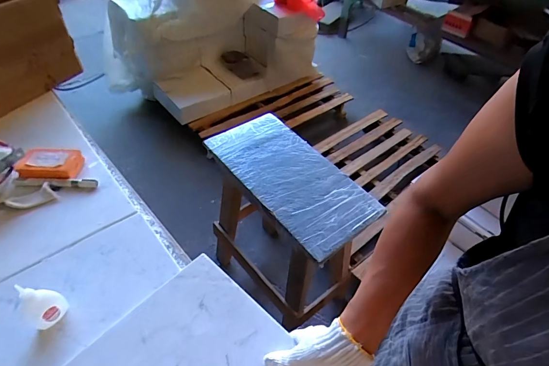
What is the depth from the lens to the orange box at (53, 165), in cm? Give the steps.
Opposite edges: (16, 163), (84, 164)
True span parallel to the image plane ≈ 13.1 cm
Span in the image = √((84 - 16)² + (164 - 163)²) = 68 px
Focal length ≈ 320 px
Depth = focal length × true span / span in the image = 320 × 13.1 / 68 = 61.6 cm
